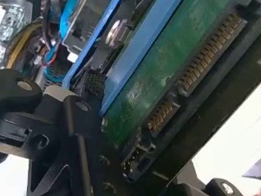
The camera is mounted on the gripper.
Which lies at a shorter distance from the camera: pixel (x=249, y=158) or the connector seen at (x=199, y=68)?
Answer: the connector seen at (x=199, y=68)
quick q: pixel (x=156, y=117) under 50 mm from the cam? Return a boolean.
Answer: false
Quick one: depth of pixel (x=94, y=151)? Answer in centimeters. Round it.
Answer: 9 cm
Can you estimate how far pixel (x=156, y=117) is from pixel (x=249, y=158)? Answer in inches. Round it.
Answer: 19 in
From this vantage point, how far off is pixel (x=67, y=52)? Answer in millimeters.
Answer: 330 mm
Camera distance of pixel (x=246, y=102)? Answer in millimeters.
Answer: 493 mm
